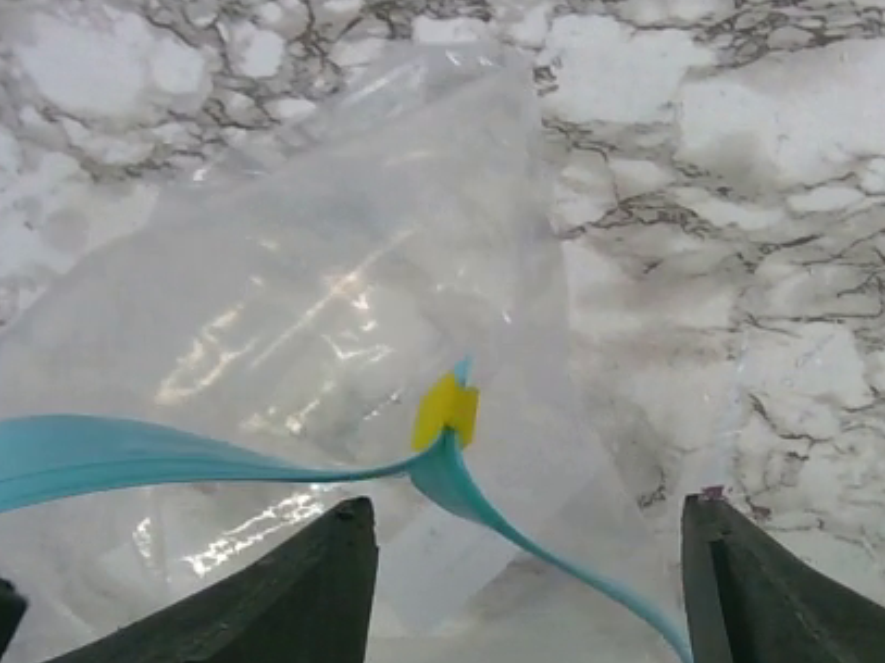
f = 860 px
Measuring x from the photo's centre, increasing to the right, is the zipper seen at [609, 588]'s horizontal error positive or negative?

Positive.

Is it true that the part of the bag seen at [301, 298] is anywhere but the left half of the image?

No.

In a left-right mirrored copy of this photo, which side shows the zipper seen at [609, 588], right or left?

Left.

